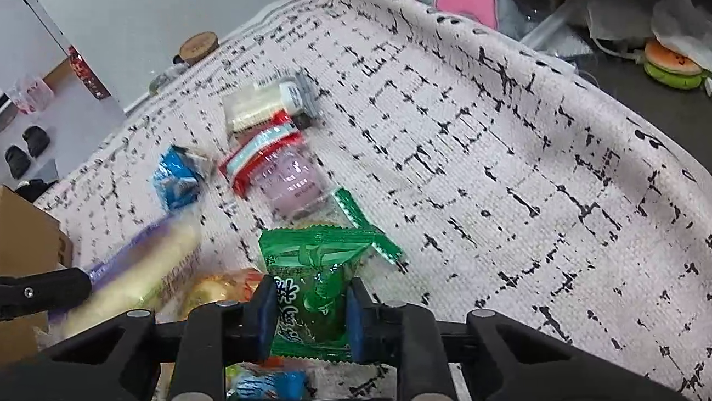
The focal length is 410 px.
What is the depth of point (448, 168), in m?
0.243
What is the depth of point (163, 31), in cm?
125.3
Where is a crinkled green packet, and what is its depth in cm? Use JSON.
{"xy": [313, 291], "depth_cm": 13.0}
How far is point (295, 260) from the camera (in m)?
0.139
